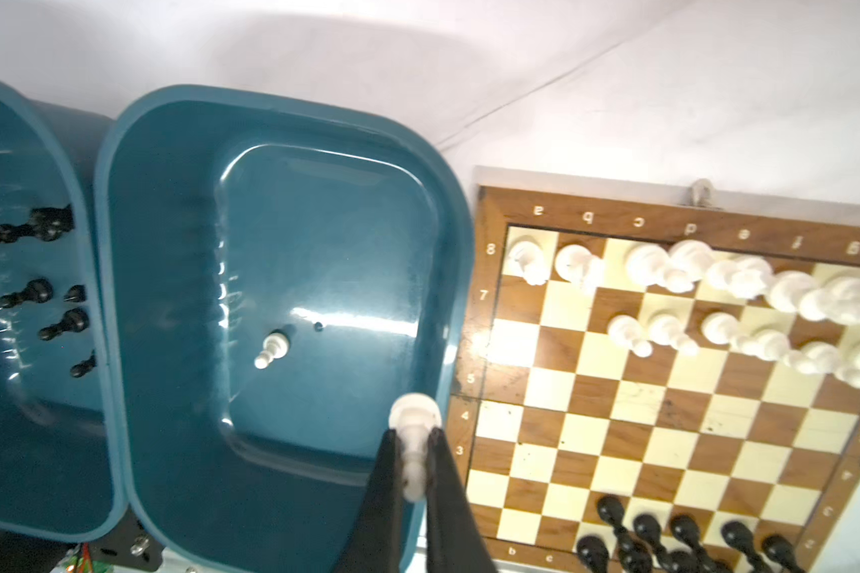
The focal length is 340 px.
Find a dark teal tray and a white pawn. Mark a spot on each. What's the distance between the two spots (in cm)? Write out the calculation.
Dark teal tray: pixel (306, 262), depth ≈ 21.1 cm
White pawn: pixel (414, 413), depth ≈ 9.5 cm
Difference in the image plane ≈ 7.7 cm
Depth difference = 21.1 − 9.5 = 11.6 cm
Distance = √(difference in the image plane² + depth difference²) = √(7.7² + 11.6²) = 13.9 cm
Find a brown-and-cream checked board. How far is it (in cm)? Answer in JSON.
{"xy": [620, 413], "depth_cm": 20.0}
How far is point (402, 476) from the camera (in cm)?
7.8
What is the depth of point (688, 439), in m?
0.199
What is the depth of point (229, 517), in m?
0.213
